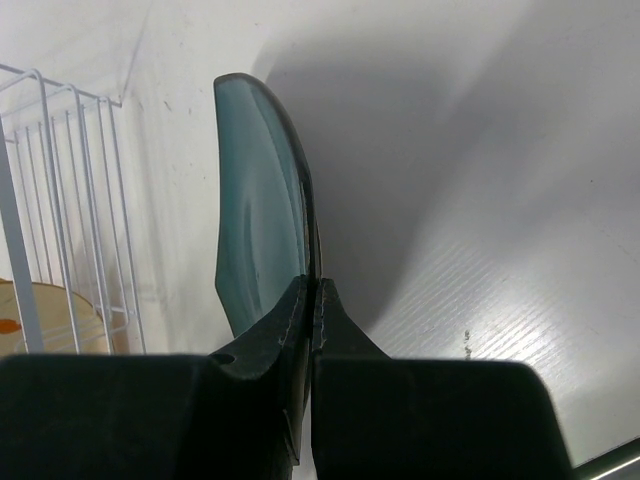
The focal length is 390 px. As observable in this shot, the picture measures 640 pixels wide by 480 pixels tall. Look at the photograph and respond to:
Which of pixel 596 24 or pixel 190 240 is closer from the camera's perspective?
pixel 596 24

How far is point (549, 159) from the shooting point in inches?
7.13

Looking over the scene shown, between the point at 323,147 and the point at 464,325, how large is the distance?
0.436 ft

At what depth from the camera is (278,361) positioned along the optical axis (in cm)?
7.3

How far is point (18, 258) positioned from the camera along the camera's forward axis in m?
0.253

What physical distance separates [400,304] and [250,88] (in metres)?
0.147

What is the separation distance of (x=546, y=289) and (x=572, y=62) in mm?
104

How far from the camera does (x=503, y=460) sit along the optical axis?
2.8 centimetres

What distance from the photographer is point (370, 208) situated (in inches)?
9.17

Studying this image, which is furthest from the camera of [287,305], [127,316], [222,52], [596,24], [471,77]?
[127,316]

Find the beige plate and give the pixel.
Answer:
(44,318)

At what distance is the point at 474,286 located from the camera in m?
0.207

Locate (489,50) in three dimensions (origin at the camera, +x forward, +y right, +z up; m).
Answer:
(0.188, 0.078, 0.090)

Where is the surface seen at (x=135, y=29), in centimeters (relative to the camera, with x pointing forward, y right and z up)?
(32.3, -16.0, 17.3)

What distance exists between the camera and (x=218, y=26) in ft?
0.903

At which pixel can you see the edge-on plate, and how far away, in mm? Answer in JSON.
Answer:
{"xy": [258, 225], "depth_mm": 215}

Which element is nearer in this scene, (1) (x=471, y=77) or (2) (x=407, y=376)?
(2) (x=407, y=376)

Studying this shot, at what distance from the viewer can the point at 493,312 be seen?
0.670 feet

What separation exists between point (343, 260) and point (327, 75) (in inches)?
4.45
